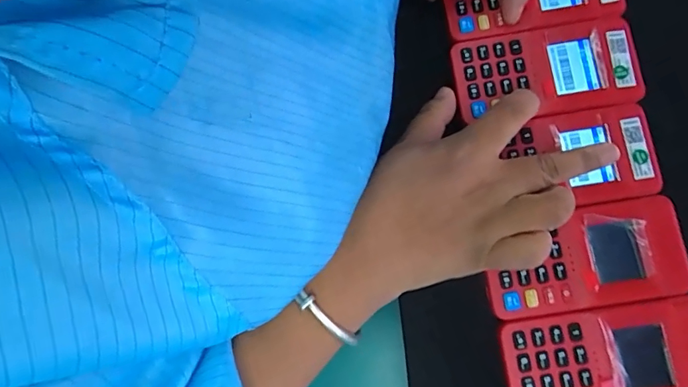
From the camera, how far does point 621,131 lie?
27.9cm

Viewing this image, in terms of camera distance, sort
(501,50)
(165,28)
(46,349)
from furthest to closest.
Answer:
1. (501,50)
2. (46,349)
3. (165,28)

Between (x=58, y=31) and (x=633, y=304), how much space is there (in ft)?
0.978

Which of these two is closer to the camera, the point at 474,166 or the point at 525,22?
the point at 474,166

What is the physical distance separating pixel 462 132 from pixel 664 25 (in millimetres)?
249

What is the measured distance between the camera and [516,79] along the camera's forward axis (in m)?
0.297

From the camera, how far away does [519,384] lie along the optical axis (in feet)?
0.884

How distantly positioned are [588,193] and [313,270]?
0.186 meters

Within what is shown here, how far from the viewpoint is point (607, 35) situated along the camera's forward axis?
0.949ft

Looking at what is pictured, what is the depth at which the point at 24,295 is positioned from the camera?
0.462 feet

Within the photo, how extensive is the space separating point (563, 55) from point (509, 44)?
0.037 metres

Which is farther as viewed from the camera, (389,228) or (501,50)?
(501,50)

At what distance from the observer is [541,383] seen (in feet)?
0.877

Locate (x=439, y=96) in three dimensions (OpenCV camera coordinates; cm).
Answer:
(6.5, -6.6, 30.4)

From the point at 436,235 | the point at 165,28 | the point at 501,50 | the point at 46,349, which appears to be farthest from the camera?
the point at 501,50

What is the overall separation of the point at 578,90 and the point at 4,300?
0.310 metres

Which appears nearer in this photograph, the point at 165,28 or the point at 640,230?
the point at 165,28

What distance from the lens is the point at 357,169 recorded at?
244mm

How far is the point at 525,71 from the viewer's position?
0.970 feet

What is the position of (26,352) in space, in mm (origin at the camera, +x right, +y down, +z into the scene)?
(-89, 45, 142)

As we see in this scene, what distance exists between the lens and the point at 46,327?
5.70 inches

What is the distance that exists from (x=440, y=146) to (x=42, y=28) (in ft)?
0.661

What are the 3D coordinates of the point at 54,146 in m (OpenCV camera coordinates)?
(-0.082, -0.014, 0.140)
